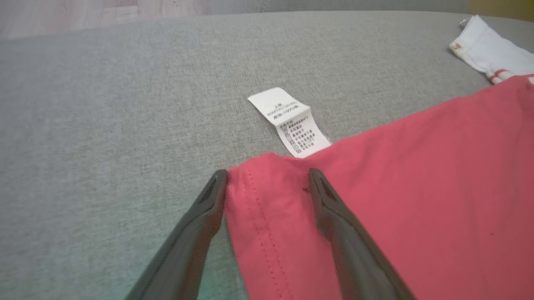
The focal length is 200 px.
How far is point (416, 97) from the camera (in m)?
0.16
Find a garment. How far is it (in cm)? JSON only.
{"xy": [431, 175], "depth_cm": 12.4}
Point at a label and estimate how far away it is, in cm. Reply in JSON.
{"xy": [286, 113], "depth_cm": 13.6}
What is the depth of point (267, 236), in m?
0.10
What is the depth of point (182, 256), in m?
0.06
